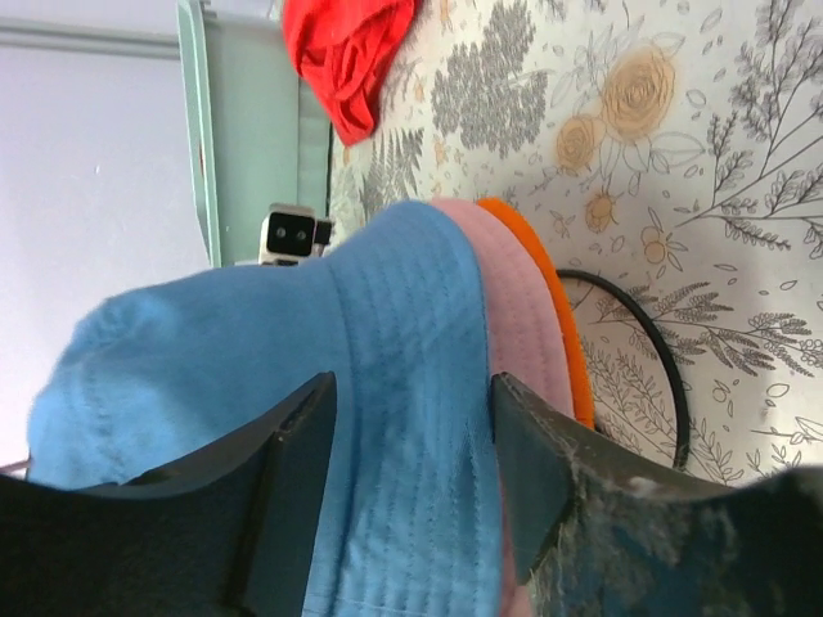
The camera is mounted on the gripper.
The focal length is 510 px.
For it to be horizontally centred in the picture, the blue hat would have to travel to the right.
the blue hat is the destination; in depth from the camera, the red cloth at x=341, y=41 goes closer
In the image, the sideways direction away from the red cloth at x=341, y=41 for the gripper is right.
